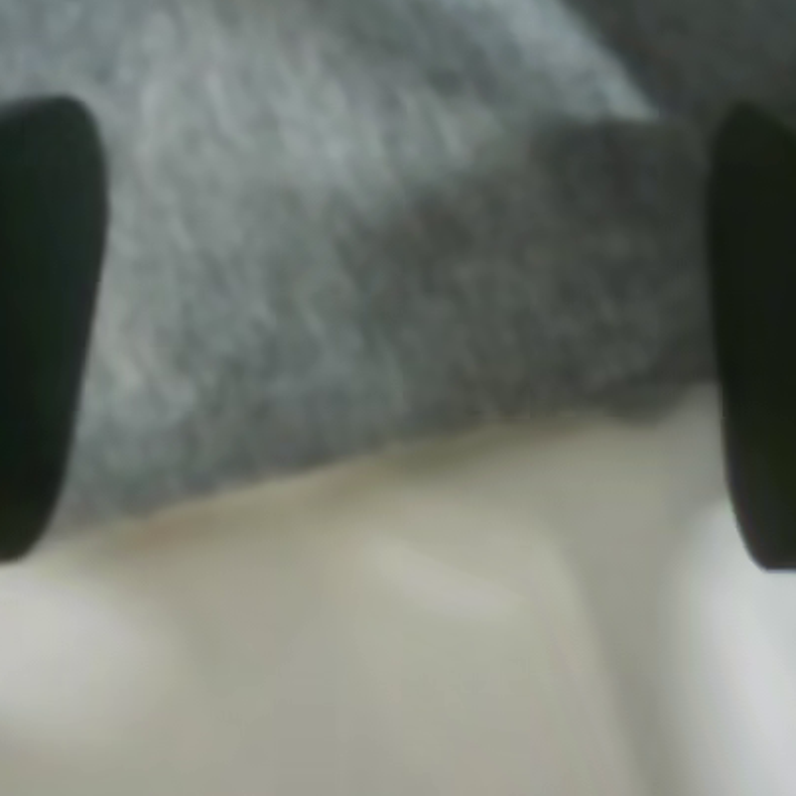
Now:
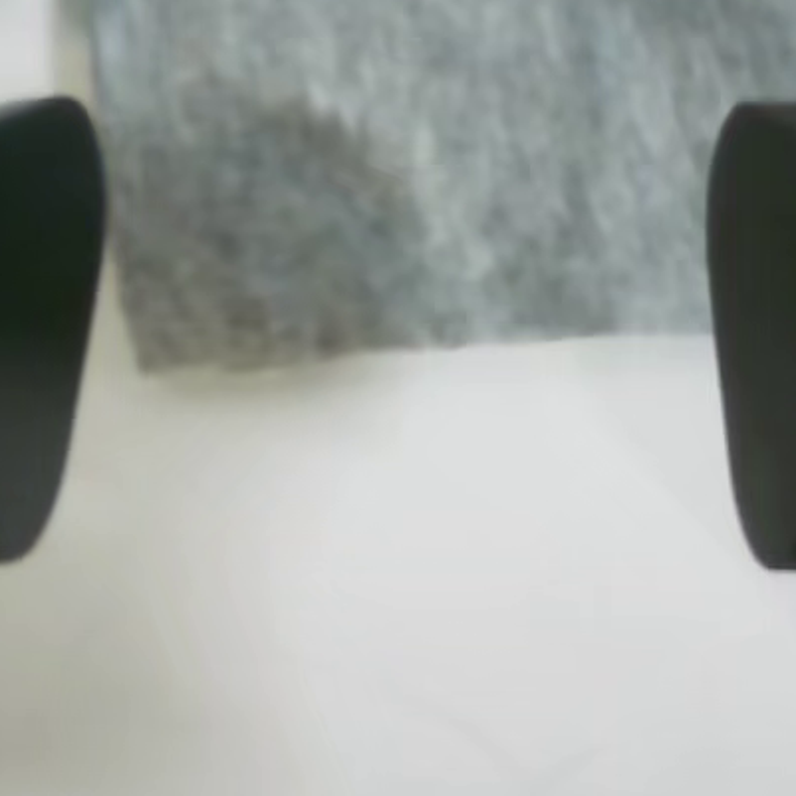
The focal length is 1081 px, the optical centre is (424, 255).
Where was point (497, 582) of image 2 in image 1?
[204, 774]
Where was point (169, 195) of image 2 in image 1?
out of view
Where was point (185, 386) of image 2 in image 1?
out of view
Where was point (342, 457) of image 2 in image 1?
[26, 643]
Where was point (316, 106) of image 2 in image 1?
out of view
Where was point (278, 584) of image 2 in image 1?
out of view
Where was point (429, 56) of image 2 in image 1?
hidden
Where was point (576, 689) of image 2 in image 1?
out of view
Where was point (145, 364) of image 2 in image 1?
out of view
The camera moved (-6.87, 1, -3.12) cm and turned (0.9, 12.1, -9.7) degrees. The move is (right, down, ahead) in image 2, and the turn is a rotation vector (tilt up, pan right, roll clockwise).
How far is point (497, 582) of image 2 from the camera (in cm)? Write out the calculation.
Match in image 1: (204, 774)
Lens distortion: small
Corrected for the turn = (204, 774) rotated by (-0.9, -12.1, 9.7) degrees = (-147, 768)
Parallax in x = -147 - 497 = -644 px
Pixels from centre = -147 - 424 = -571 px
Depth = (focal length × move right - pixels from centre × move ahead) / parallax = (1081 × (-6.87) - (-571) × (-3.12)) / (-644) = (-7426.47 - 1781.52) / (-644) = -9207.99 / (-644) = 14.3 cm
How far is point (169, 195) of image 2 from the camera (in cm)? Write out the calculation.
Match in image 1: out of view, so can't triangulate
Depth by eye ≈ 14.7 cm
